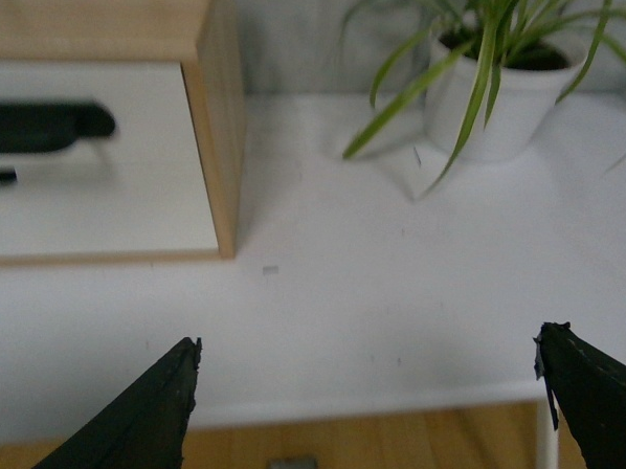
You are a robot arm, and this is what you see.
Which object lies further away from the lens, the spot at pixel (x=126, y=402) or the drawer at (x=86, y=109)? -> the drawer at (x=86, y=109)
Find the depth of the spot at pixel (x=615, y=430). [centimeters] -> 7.6 centimeters
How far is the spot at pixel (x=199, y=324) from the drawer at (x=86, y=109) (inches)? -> 7.7 inches
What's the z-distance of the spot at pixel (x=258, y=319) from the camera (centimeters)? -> 37.8 centimeters
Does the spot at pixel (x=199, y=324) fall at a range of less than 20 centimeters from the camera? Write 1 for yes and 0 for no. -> 0
